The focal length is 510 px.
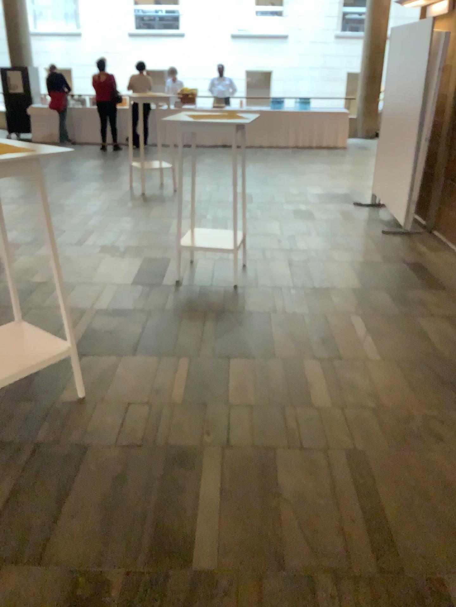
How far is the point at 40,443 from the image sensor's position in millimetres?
2227

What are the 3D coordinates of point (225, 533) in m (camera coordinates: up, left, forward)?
(-0.82, 0.01, 1.80)

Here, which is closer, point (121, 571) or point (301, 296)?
point (121, 571)

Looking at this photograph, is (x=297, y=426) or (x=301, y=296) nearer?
(x=297, y=426)

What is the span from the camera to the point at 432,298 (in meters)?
3.68

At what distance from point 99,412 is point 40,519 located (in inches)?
25.2

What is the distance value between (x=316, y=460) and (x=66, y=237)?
360 cm

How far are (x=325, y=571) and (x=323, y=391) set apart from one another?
3.46 ft

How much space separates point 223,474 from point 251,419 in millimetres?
383

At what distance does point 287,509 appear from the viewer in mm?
1905

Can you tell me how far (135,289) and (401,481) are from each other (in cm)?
236

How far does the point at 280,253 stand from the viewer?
452cm

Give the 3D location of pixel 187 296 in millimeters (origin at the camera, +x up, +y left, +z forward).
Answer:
(38, 297, 3672)

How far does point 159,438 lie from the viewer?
2266 mm

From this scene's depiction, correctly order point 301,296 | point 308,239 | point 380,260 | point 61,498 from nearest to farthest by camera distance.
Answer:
point 61,498, point 301,296, point 380,260, point 308,239

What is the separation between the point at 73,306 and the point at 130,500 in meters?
1.88

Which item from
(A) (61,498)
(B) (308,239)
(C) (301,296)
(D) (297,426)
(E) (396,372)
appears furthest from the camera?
(B) (308,239)

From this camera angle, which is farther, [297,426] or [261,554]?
[297,426]

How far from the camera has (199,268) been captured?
4145 millimetres

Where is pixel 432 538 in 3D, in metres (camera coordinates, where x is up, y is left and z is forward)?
(-0.83, -0.71, 1.80)

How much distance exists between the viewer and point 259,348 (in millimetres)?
3027

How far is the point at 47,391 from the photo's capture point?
2.58 m

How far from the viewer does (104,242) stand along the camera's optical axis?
476 centimetres
